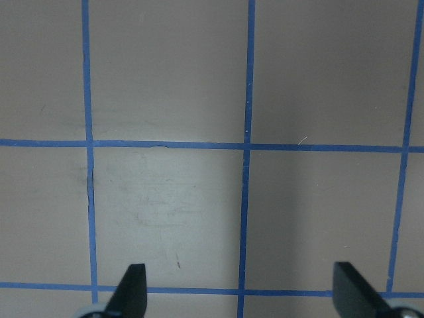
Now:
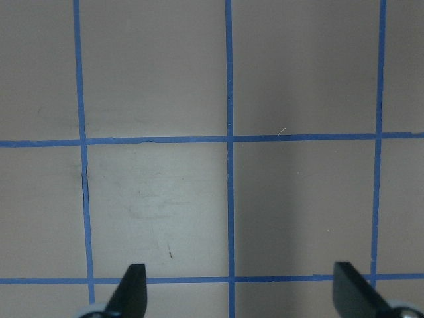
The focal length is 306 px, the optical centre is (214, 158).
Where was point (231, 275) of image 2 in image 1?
[241, 287]
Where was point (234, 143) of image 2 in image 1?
[251, 151]
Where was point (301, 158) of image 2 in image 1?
[321, 170]
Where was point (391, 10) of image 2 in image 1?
out of view
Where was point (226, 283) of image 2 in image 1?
[235, 296]
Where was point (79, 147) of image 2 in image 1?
[84, 149]
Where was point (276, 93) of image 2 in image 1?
[299, 100]
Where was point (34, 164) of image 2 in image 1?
[37, 165]
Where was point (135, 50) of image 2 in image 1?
[148, 46]
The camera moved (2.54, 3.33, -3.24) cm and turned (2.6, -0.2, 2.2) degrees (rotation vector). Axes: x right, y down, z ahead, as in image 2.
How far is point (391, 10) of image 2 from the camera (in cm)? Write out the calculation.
Match in image 1: out of view, so can't triangulate
Depth by eye ≈ 48.0 cm
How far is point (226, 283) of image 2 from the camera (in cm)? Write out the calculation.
Match in image 1: (235, 296)
Lens distortion: small
Without the rotation = (235, 296) rotated by (-2.6, 0.2, -2.2) degrees = (242, 312)
Disparity in y = 312 - 283 = 29 px
Pixels from centre = 312 - 158 = 154 px
Depth = (focal length × move down - pixels from centre × move ahead) / disparity = (306 × 3.33 - 154 × (-3.24)) / 29 = (1018.98 - (-498.96)) / 29 = 1517.94 / 29 = 52.3 cm
